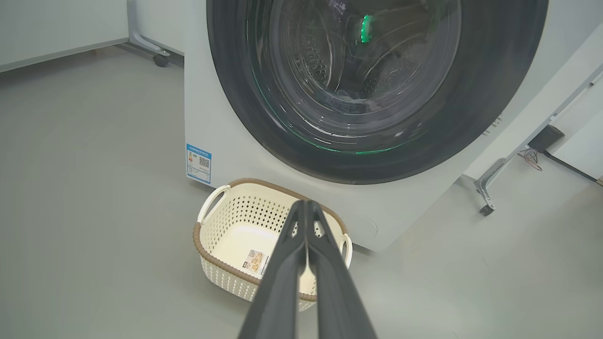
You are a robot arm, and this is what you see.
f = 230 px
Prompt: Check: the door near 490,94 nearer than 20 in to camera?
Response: yes

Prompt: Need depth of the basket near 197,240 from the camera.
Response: I'd estimate 396 mm.

